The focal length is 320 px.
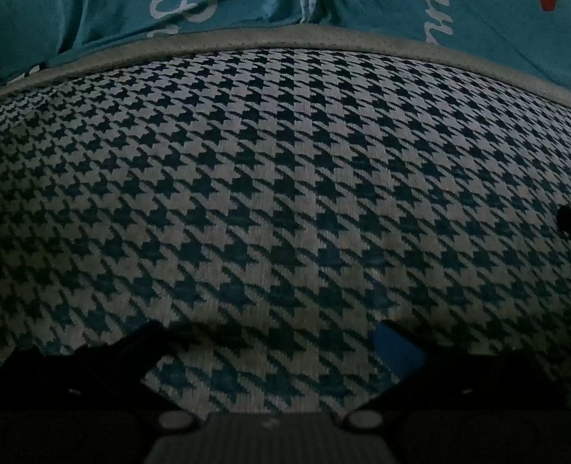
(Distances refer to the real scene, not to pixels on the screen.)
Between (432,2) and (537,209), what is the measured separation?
0.822ft

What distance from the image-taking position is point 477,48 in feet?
0.940

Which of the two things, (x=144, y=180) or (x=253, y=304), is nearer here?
(x=253, y=304)

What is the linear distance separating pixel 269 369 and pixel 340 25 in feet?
1.066

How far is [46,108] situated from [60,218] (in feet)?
0.533

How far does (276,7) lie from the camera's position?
272 mm

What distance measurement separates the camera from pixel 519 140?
0.222 metres

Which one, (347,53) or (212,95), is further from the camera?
(347,53)

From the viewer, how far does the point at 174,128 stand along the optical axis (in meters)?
0.210

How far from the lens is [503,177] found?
0.645 feet

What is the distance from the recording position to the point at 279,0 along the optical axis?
0.267 meters

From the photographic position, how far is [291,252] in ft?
0.532

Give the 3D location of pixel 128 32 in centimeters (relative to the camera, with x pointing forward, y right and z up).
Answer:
(27.3, -17.1, 22.5)

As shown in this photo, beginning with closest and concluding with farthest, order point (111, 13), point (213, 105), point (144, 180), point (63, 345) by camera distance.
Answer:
1. point (63, 345)
2. point (144, 180)
3. point (213, 105)
4. point (111, 13)

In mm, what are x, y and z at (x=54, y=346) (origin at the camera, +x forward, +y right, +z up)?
(128, -121, -60)

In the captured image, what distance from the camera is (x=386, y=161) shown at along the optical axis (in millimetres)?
197

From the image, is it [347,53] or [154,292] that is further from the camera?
[347,53]

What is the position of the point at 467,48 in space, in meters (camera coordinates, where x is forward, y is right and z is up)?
(0.289, 0.219, 0.219)

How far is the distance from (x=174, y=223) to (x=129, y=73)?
0.668 feet

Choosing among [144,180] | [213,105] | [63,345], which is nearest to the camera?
[63,345]

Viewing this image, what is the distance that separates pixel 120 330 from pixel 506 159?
0.289m

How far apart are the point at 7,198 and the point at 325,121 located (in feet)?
0.833

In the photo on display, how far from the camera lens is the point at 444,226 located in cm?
17.3
